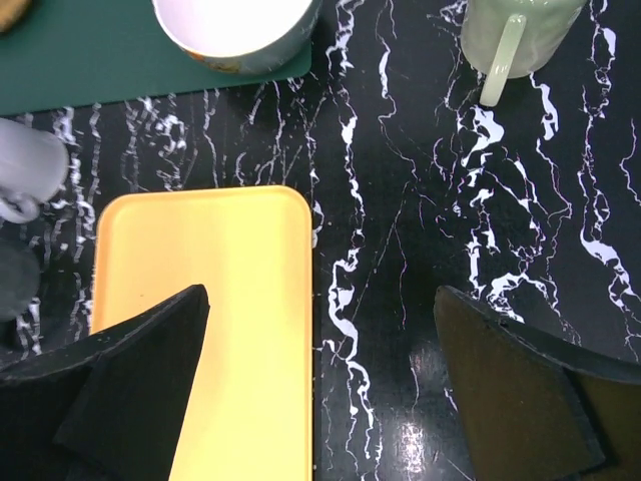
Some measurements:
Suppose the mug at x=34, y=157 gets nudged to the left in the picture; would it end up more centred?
No
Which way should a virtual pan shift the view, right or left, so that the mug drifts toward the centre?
Left
